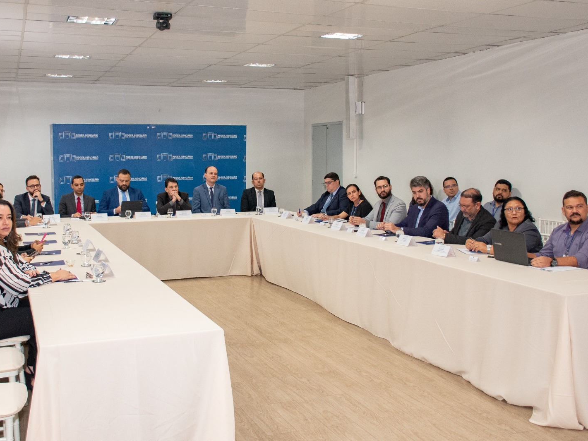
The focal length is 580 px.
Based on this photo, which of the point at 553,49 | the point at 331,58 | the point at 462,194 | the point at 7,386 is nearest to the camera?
the point at 7,386

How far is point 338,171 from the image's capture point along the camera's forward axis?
9529 mm

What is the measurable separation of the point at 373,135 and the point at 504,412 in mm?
5867

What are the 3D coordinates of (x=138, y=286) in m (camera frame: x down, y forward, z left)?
(0.34, 2.97, 0.80)

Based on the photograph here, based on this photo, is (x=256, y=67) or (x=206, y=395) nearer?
(x=206, y=395)

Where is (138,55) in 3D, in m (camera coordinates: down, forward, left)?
(-1.85, 6.48, 1.74)

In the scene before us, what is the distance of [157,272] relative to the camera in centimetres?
635

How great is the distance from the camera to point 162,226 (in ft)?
20.5

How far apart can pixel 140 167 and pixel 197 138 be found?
106cm

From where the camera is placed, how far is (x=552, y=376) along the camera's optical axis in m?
2.86

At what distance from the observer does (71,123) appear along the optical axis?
351 inches

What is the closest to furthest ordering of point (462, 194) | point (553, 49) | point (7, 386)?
point (7, 386), point (462, 194), point (553, 49)

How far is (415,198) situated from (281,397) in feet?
8.44

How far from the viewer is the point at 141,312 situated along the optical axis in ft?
8.07

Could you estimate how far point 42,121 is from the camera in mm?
8974

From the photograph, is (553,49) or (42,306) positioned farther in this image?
(553,49)

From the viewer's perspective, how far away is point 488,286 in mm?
3253

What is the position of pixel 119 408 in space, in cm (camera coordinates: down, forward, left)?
(69, 212, 64)

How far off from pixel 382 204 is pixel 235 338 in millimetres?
2219

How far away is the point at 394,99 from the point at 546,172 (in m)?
2.75

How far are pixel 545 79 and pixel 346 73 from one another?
2984mm

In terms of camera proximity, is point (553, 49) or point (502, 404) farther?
point (553, 49)

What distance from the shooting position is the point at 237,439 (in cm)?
276
